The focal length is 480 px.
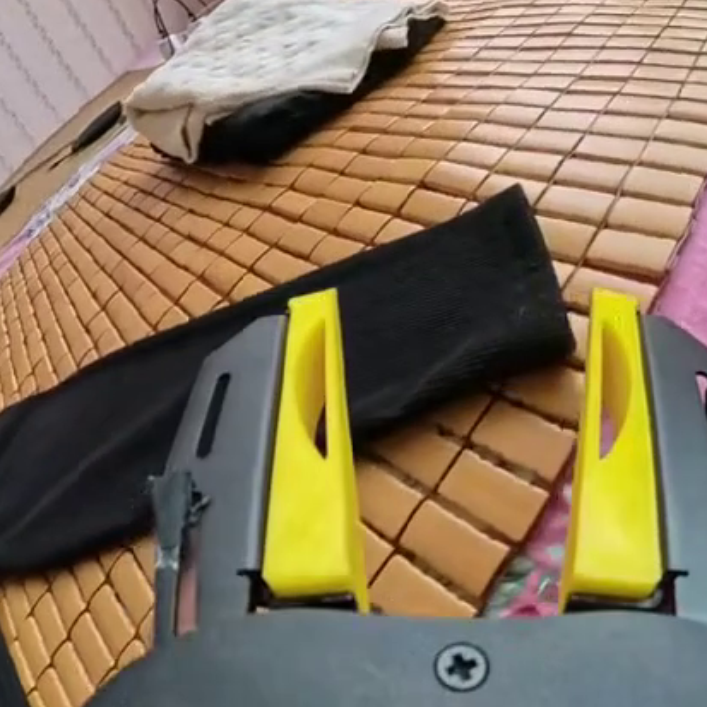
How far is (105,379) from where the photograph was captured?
0.529 meters

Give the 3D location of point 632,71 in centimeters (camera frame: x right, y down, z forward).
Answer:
(30.1, -31.5, 40.8)

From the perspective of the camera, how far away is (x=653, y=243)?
0.977 feet

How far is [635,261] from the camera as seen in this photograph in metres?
0.299

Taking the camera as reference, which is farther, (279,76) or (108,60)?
(108,60)

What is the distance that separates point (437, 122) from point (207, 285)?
327mm

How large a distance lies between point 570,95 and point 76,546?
67.9 centimetres

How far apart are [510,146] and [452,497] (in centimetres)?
34.4

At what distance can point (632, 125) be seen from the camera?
36.6 centimetres

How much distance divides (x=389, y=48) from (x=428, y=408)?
579 mm

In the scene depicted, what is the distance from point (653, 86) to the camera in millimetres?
380

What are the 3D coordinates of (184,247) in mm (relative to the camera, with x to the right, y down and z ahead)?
(-232, -135, 626)

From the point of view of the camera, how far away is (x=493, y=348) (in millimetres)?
299

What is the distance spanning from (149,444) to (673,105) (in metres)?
0.600

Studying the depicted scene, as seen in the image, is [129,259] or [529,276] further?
[129,259]

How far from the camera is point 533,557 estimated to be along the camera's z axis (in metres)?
0.250

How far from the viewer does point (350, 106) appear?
63.8 centimetres

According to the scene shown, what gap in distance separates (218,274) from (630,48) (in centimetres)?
56.8

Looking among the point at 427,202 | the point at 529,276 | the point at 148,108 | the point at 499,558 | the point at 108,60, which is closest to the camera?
the point at 499,558

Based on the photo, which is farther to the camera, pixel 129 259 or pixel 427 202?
pixel 129 259

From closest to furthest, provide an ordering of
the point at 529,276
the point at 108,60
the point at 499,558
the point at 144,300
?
the point at 499,558, the point at 529,276, the point at 144,300, the point at 108,60

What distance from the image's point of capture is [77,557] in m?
0.412

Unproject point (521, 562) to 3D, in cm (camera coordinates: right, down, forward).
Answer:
(9.0, 12.3, 25.2)
